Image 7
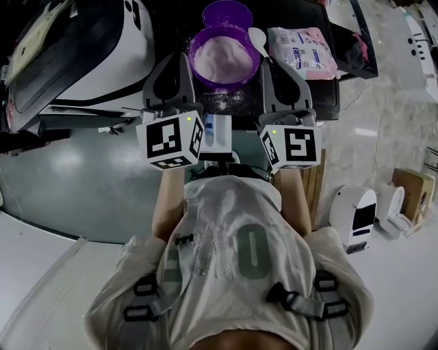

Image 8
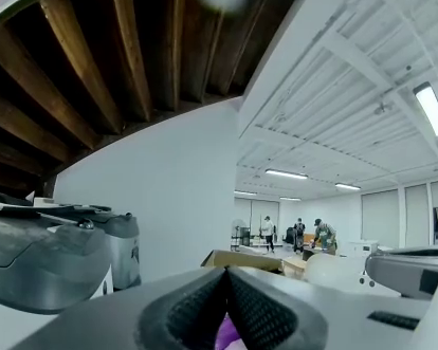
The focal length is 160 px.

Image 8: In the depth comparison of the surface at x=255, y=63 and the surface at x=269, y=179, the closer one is the surface at x=255, y=63.
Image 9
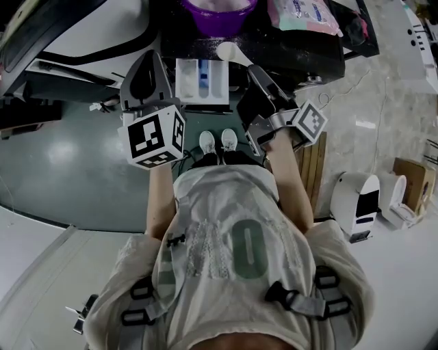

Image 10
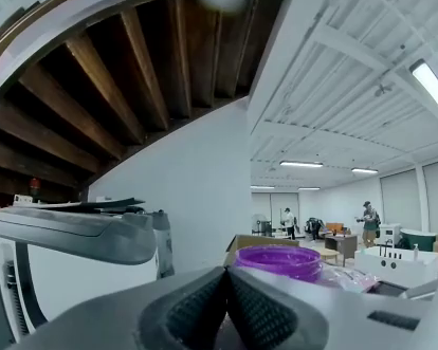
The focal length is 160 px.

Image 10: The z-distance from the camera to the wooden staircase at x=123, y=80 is 91 cm.
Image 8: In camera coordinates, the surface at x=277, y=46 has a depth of 98 cm.
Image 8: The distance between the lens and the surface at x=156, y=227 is 132 cm.
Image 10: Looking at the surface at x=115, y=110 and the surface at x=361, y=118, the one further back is the surface at x=361, y=118.
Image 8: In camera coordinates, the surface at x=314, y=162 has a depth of 351 cm.
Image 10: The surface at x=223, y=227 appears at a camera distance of 161 cm.
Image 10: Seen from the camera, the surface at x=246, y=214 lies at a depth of 170 cm.
